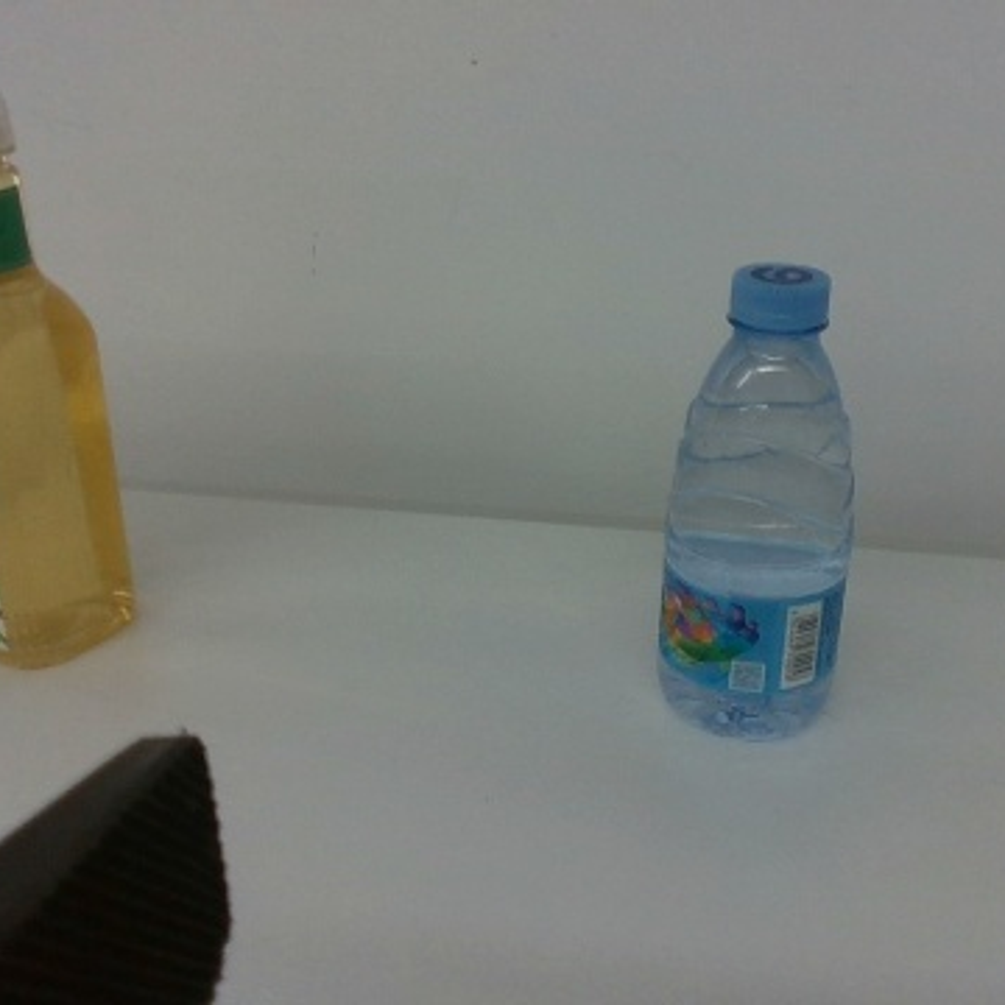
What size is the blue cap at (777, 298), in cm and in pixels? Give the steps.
True span ≈ 3.2 cm
Opposite edges: (733, 295), (828, 302)
Apparent span = √((828 - 733)² + (302 - 295)²) = 95 px
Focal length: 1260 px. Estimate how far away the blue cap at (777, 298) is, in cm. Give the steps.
Depth = focal length × true span / apparent span = 1260 × 3.2 / 95 = 42.4 cm
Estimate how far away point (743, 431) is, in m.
0.44
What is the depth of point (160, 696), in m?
0.48
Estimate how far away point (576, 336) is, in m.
0.65
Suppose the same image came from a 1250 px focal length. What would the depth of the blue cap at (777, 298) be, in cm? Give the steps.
Depth = focal length × true span / apparent span = 1250 × 3.2 / 95 = 42.1 cm
